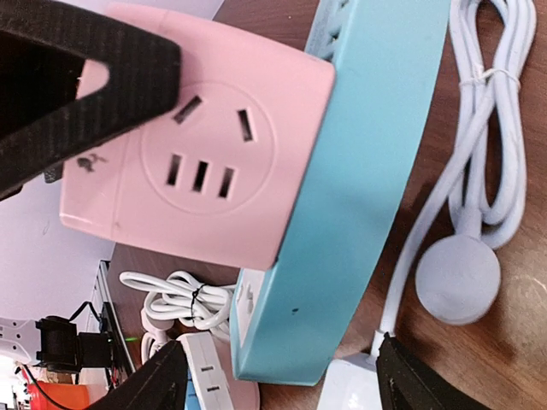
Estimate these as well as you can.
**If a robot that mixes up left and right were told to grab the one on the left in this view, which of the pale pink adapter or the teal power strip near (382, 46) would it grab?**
The teal power strip.

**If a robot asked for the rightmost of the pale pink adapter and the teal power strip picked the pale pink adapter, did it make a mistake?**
Yes.

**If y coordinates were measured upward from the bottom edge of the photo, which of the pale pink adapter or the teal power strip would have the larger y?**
The teal power strip.

